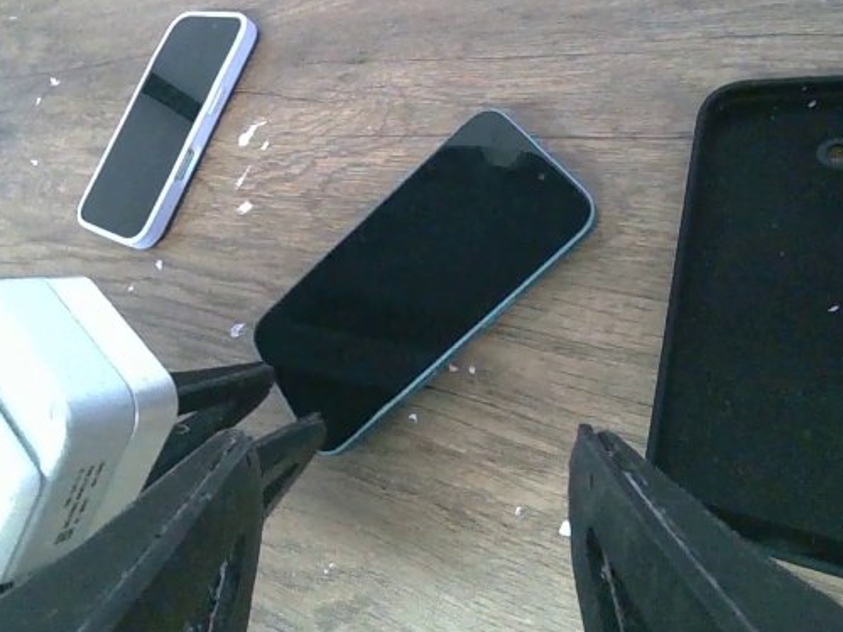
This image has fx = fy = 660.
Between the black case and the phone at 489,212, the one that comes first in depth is the black case.
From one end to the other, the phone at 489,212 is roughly 15.0 centimeters.
